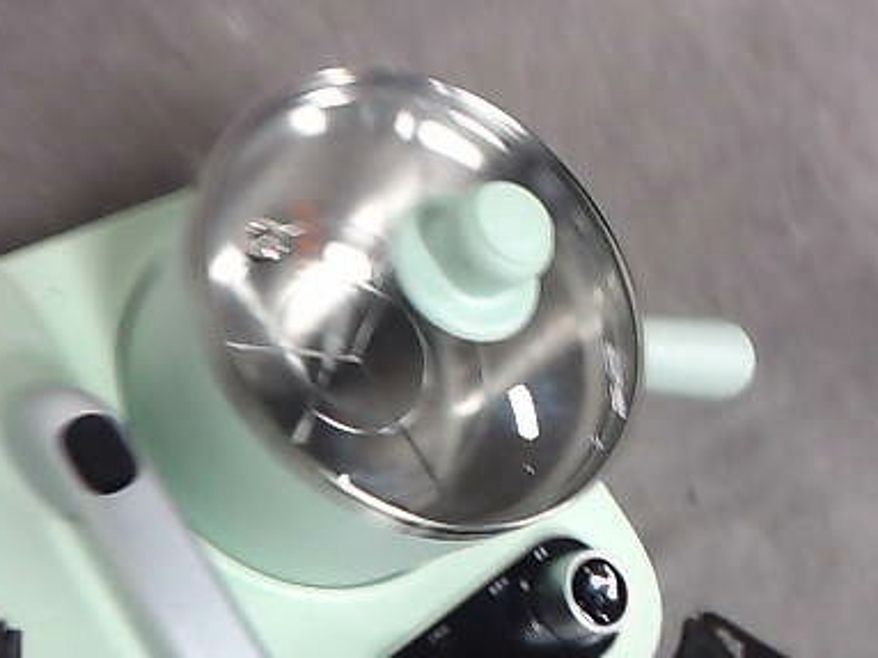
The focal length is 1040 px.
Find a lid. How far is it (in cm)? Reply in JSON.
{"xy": [416, 292], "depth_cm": 29.9}
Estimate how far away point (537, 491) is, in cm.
31.9
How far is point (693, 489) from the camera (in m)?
0.542
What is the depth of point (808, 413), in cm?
60.1
